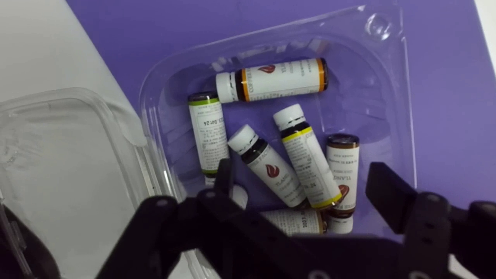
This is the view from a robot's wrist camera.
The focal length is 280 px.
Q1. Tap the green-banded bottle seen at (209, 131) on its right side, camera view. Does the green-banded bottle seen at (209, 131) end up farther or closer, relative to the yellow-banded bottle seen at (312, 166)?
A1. farther

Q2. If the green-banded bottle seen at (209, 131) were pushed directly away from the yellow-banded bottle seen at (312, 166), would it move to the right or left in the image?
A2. left

